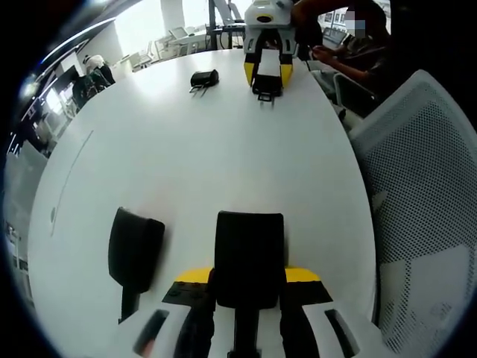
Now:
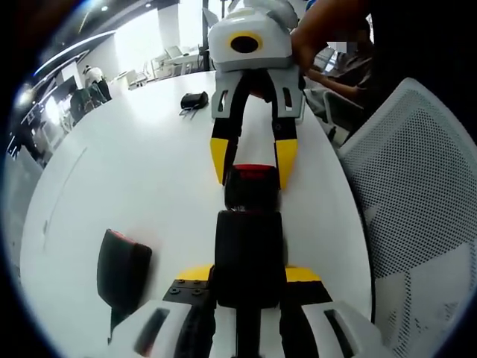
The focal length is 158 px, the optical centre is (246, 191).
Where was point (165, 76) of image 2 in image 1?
[170, 56]
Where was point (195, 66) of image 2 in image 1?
[202, 46]
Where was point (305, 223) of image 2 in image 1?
[317, 200]
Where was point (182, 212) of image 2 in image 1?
[195, 186]
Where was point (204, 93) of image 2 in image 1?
[215, 71]
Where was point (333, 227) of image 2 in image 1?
[343, 206]
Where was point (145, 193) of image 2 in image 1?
[157, 169]
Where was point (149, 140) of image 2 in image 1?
[159, 118]
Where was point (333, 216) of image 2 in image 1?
[343, 196]
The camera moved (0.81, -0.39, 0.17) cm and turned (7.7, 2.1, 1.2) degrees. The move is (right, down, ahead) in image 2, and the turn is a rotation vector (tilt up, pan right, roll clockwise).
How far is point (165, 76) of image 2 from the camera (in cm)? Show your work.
Same point in image 1: (170, 56)
Lens distortion: too large to triangulate
Depth ≈ 274.6 cm
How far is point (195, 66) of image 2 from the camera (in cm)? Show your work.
Same point in image 1: (202, 46)
Lens distortion: too large to triangulate
Depth ≈ 142.1 cm
